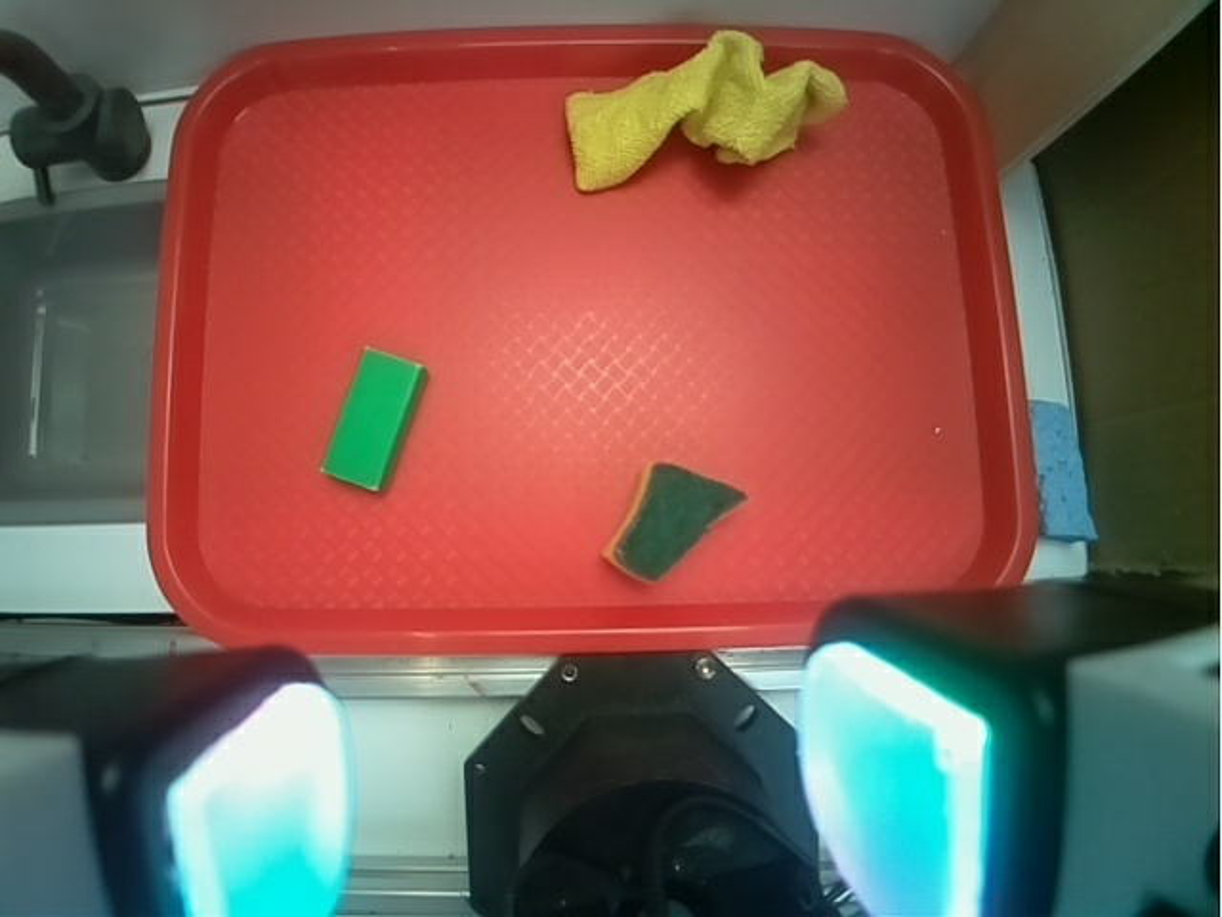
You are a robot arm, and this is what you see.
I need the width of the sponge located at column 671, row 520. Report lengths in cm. 3.4 cm
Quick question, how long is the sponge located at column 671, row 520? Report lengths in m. 0.056 m
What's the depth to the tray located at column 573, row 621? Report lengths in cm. 28.6 cm
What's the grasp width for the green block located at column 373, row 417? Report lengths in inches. 1.2 in
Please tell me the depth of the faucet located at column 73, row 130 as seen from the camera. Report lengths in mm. 281 mm
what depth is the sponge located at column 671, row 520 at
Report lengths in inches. 10.7 in
